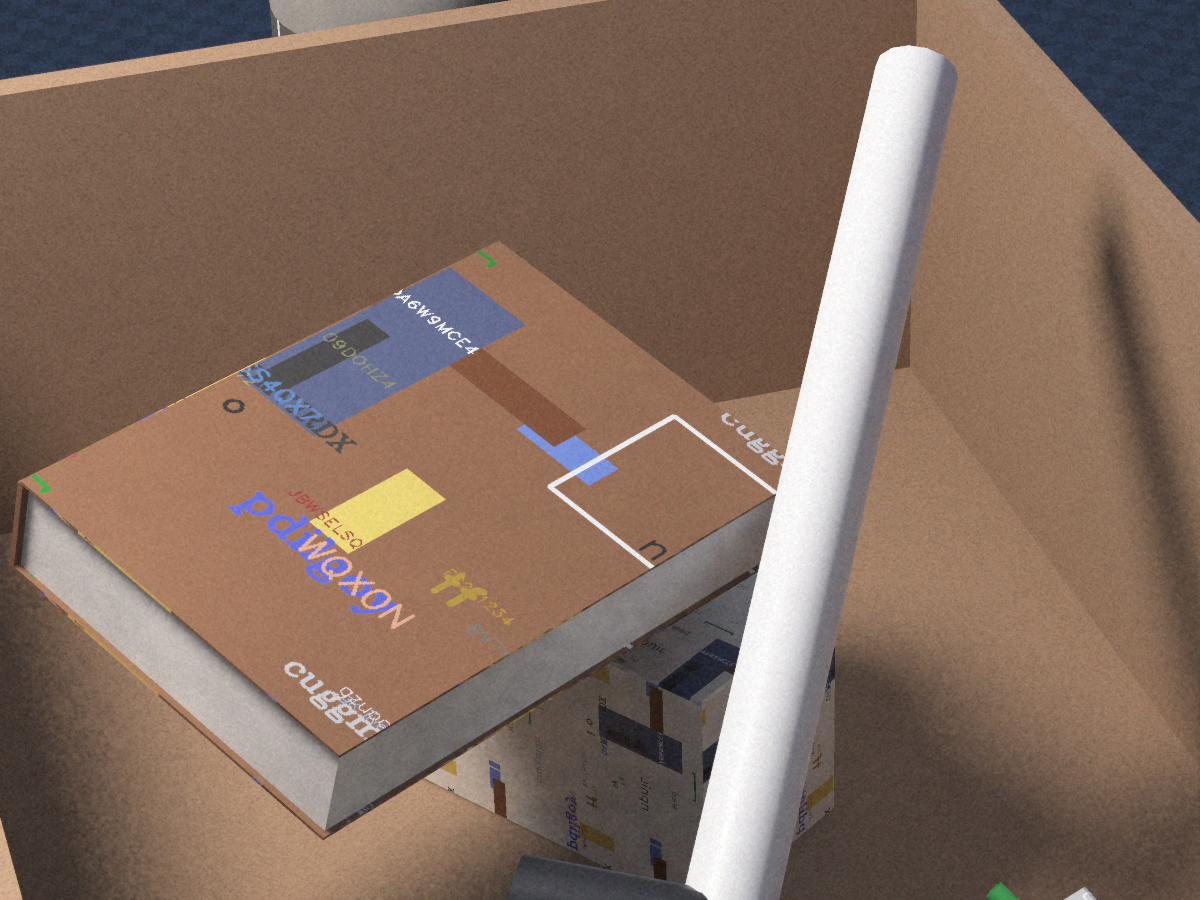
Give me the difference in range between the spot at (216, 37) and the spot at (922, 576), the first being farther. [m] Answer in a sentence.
It's 1.76 metres farther away.
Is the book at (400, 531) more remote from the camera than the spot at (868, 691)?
No
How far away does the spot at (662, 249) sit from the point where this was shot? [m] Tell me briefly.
Close to 1.33 metres.
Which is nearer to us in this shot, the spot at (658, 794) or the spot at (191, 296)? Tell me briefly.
Should be the spot at (658, 794).
